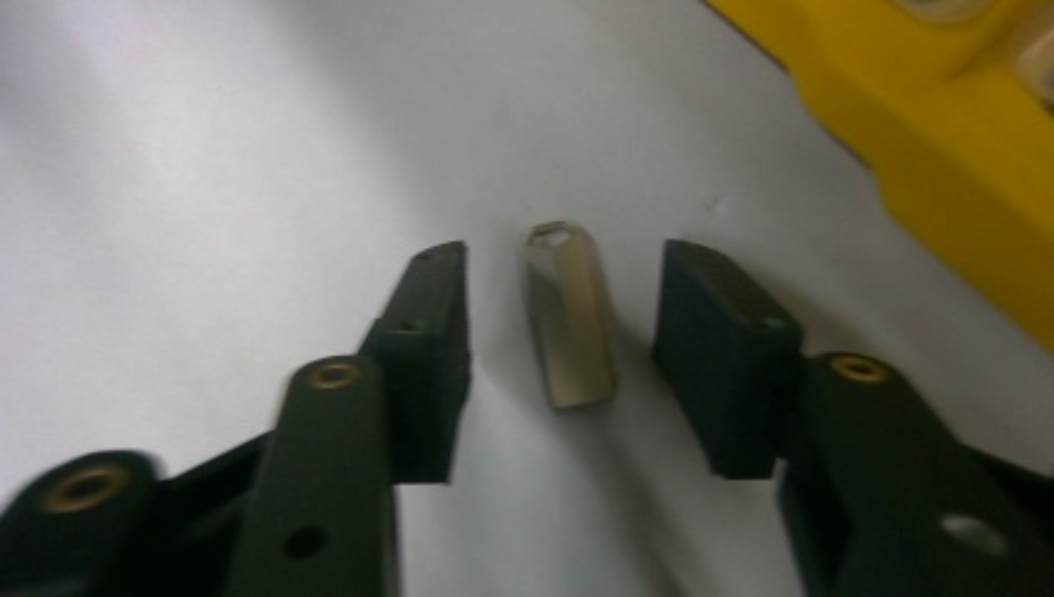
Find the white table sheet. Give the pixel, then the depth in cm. (187, 187), 13.6 cm
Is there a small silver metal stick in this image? yep
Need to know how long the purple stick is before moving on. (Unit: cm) not in the image
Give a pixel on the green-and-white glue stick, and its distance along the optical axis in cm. no green-and-white glue stick in this image
